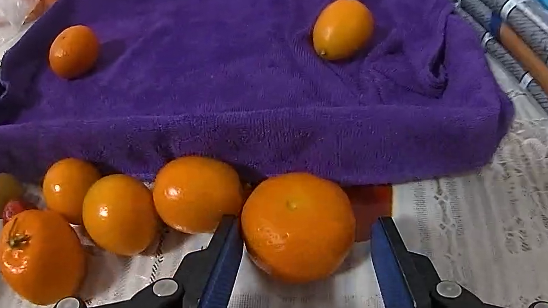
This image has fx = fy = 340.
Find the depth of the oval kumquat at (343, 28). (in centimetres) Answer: 17.7
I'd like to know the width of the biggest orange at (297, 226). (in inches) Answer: 1.5
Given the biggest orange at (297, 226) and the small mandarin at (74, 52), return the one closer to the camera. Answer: biggest orange
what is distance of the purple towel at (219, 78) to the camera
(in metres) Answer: 0.189
